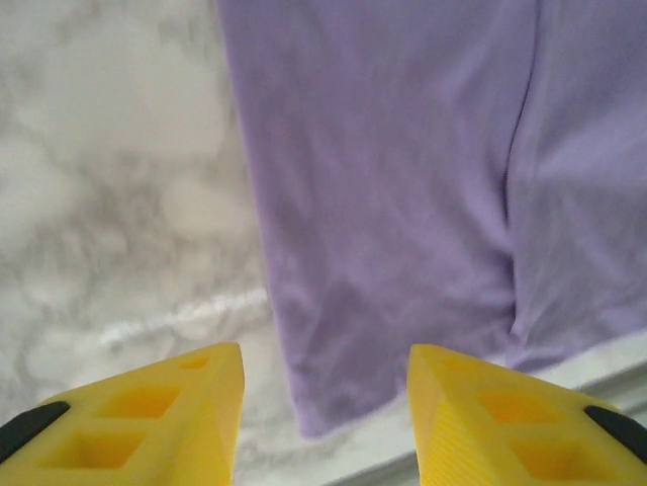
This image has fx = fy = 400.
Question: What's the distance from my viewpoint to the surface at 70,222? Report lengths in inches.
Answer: 4.9

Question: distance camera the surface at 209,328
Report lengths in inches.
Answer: 5.8

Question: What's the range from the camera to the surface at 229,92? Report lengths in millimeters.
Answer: 129

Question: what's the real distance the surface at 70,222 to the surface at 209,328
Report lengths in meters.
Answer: 0.059

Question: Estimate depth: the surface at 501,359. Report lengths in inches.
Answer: 7.5

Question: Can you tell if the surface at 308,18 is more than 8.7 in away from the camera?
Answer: no

